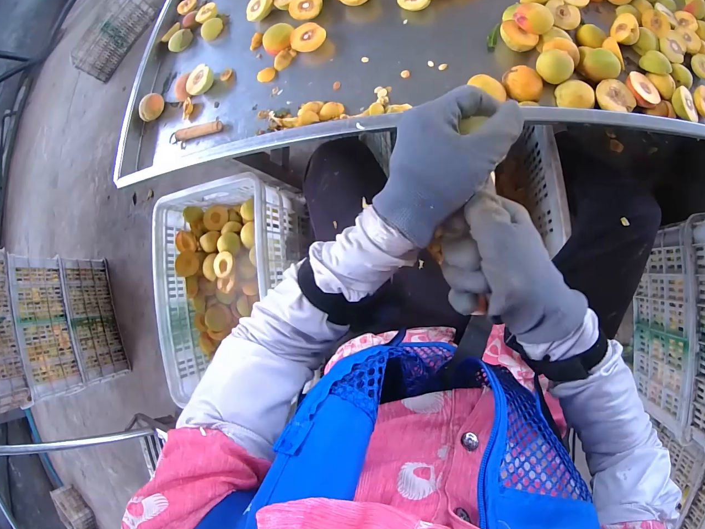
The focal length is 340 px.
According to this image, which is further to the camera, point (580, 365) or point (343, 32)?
point (343, 32)

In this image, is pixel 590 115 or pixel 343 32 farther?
pixel 343 32

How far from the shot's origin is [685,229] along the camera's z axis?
422 millimetres

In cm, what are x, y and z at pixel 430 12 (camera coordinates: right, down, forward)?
(10.9, -43.5, 45.5)

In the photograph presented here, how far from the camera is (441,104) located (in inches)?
8.22

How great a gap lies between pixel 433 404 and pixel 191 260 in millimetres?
769

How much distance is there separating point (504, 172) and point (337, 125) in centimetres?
46.2

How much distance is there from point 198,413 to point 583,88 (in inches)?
22.93

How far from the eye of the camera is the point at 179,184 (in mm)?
1089

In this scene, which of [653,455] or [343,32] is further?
[343,32]

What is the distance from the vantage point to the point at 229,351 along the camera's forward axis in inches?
11.53

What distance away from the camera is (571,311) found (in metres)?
0.21

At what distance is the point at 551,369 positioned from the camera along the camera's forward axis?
0.779ft

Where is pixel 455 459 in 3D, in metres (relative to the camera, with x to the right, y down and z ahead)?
(0.066, 0.138, 0.203)

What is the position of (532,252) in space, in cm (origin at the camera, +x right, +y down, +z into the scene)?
(13.0, -0.9, 22.1)

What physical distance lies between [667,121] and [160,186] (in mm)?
1494

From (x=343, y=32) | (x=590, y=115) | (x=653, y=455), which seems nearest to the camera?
(x=653, y=455)

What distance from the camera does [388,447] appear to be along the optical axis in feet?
0.75

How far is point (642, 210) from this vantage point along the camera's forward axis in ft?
1.11

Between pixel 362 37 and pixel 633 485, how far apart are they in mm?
680

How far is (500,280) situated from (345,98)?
391 millimetres

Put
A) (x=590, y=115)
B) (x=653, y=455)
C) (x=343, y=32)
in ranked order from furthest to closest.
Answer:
(x=343, y=32)
(x=590, y=115)
(x=653, y=455)

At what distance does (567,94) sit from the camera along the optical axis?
1.192ft
